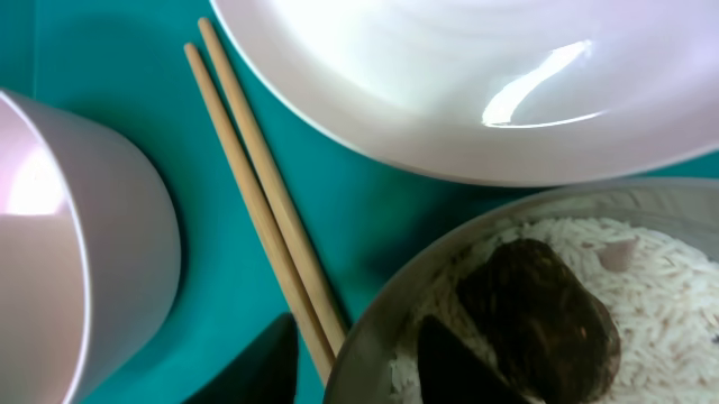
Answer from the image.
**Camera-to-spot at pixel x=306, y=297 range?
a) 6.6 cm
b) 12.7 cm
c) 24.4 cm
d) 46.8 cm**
b) 12.7 cm

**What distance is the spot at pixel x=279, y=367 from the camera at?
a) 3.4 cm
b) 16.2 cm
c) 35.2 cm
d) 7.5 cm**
d) 7.5 cm

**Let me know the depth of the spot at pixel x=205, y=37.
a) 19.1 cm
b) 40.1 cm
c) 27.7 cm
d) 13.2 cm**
d) 13.2 cm

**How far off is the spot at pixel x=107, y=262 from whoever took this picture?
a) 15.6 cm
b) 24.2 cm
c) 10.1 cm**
c) 10.1 cm

